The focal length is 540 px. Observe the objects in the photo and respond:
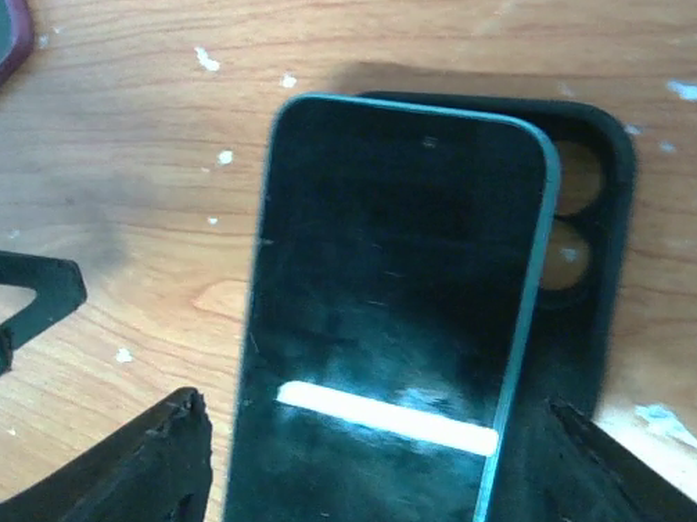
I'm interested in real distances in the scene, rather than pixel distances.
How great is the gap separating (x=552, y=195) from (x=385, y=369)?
2.17 inches

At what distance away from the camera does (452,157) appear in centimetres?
11.6

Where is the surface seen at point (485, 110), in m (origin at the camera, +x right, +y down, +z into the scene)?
(0.033, -0.036, 0.126)

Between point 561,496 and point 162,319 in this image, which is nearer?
point 561,496

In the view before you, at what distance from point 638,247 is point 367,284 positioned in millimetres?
61

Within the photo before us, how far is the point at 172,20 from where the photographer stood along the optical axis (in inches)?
6.93

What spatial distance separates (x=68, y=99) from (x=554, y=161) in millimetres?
185

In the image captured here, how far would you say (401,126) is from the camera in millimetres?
120

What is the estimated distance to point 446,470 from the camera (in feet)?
0.42

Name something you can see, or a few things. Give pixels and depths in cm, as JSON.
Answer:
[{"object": "black phone case", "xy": [604, 205], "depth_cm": 11.7}]

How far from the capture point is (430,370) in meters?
0.12

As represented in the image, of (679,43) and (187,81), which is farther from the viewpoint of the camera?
(187,81)

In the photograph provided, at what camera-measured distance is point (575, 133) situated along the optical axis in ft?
0.39

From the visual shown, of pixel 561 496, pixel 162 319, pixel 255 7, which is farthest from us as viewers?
pixel 162 319

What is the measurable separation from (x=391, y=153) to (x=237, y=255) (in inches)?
2.85

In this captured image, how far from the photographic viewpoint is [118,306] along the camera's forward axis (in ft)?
0.68

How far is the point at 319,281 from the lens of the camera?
0.14 metres

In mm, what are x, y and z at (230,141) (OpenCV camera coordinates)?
(-37, -37, 169)
